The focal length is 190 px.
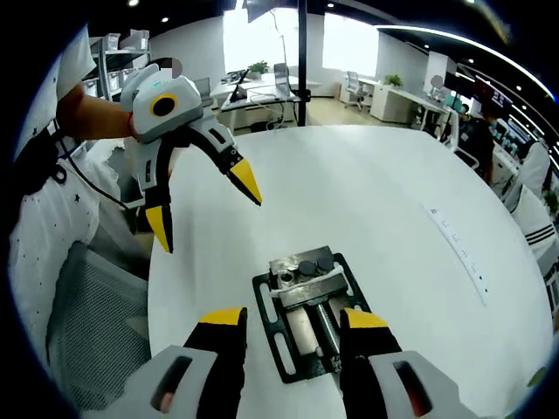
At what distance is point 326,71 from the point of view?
2.864 m

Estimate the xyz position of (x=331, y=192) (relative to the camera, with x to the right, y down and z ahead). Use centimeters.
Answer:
(9.1, -5.7, 36.6)

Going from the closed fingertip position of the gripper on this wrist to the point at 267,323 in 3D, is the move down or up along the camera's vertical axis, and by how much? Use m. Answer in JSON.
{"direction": "down", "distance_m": 0.066}

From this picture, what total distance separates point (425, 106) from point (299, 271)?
299.4cm

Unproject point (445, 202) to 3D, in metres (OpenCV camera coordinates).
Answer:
(0.406, -0.044, 0.342)

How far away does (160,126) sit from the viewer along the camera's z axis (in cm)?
14.2

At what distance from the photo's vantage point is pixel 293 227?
31.1cm

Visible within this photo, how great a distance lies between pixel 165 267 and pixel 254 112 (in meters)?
2.824

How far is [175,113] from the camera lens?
14.0 centimetres

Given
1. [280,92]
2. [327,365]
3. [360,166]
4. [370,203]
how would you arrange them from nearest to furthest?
[327,365]
[370,203]
[360,166]
[280,92]

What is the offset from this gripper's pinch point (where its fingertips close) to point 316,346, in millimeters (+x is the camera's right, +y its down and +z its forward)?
(29, 76, 40)

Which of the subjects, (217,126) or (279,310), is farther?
(279,310)

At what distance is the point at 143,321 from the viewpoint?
0.668ft

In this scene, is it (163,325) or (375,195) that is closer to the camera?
(163,325)

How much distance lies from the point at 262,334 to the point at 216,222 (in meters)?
0.211

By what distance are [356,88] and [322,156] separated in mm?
3418

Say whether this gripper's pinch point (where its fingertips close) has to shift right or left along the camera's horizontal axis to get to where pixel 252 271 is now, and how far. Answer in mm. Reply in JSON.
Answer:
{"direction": "left", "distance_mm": 53}

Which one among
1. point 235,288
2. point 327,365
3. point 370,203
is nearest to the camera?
point 327,365

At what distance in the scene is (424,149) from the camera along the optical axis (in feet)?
1.743

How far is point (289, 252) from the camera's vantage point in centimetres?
27.9

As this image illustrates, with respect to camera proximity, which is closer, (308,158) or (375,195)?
(375,195)

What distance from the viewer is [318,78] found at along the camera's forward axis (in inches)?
118.60

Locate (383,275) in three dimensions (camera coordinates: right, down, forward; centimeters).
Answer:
(14.7, 8.3, 24.5)

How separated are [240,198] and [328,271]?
235 mm

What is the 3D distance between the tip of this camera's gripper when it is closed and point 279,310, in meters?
0.104

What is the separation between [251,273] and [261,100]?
22.21 inches

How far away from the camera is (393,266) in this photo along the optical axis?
25.2cm
